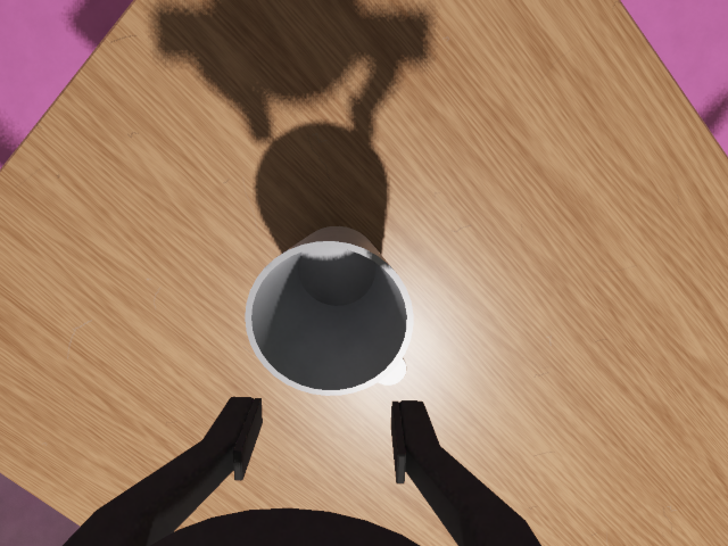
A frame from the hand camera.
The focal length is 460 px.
Query: In terms of distance from the camera, does the surface at (x=222, y=389) exceed the surface at (x=386, y=308)?
Result: yep
Query: What is the depth value of the cup @ (x=329, y=314) in cm? Digits only.
Result: 29.1
Query: Camera distance of the surface at (x=146, y=256) in cm? Digits only.
Result: 29.4
